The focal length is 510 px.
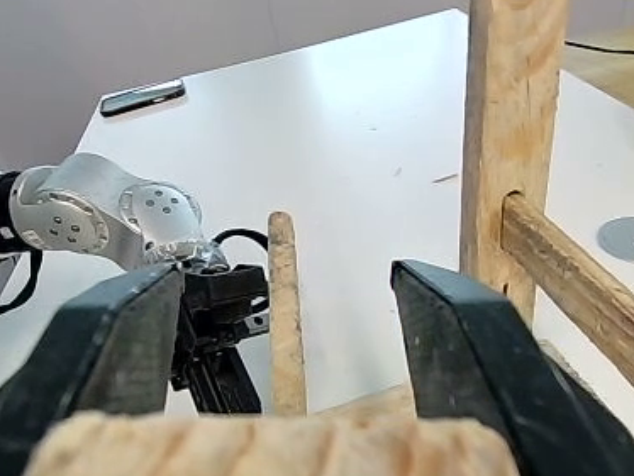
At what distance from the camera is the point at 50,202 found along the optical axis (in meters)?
0.341

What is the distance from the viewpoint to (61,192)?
0.340 metres

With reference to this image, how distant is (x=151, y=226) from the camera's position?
35.1cm

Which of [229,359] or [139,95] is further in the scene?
[139,95]

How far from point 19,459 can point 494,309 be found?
6.5cm

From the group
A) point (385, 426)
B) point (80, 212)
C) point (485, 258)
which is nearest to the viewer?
point (385, 426)

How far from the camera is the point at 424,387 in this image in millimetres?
91

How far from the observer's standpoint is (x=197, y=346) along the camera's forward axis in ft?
1.001

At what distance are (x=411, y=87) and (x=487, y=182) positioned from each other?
0.583 meters

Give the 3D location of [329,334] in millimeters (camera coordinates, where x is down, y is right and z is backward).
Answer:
(75, 10, -399)

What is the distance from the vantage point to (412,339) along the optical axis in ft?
0.327

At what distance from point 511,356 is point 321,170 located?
0.563 m

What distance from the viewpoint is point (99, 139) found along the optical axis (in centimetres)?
84.3

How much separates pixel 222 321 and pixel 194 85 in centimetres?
79.0

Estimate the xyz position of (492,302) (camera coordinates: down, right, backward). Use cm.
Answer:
(1.0, 2.6, -7.9)

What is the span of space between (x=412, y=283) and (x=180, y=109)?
869mm

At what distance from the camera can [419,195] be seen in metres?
0.541

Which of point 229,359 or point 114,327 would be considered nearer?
point 114,327

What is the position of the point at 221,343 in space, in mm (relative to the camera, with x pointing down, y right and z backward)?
(65, -59, -311)

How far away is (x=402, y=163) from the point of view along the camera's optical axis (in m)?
0.601

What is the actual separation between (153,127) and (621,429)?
2.822 feet

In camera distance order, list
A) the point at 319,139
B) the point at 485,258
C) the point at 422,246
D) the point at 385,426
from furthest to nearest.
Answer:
the point at 319,139, the point at 422,246, the point at 485,258, the point at 385,426

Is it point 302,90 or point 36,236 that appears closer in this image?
point 36,236
